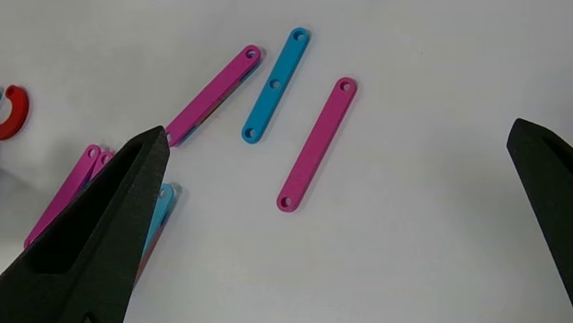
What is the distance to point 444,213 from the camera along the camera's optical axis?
0.341 m

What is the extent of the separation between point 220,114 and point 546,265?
0.997 feet

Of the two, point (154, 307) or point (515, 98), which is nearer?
point (515, 98)

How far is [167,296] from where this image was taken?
0.406 metres

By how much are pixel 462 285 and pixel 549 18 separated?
224 mm

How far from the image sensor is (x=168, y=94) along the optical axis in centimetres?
46.4

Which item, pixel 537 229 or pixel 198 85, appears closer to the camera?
pixel 537 229

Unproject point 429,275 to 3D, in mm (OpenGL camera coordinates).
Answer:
(109, -86, -334)

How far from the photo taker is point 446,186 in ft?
1.132

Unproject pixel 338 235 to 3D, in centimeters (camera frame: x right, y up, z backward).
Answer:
(4.3, -6.0, -36.6)

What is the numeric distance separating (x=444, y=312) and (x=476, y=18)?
0.240 metres

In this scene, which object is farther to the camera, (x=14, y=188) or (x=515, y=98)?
(x=14, y=188)

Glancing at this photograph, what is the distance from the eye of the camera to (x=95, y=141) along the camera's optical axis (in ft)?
1.584

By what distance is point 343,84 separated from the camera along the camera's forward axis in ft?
1.291

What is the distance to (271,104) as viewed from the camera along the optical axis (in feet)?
1.347

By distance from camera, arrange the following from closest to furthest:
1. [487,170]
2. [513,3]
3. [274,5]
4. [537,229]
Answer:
[537,229] < [487,170] < [513,3] < [274,5]

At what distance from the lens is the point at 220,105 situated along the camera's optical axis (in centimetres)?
43.7

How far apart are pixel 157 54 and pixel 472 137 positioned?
331 millimetres

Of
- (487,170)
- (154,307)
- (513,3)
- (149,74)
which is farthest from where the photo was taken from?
(149,74)

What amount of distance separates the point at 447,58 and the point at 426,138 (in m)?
0.072

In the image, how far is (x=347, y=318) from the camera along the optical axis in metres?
0.347

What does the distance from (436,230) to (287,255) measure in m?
0.123

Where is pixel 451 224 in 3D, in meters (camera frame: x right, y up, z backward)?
(0.127, -0.049, -0.337)
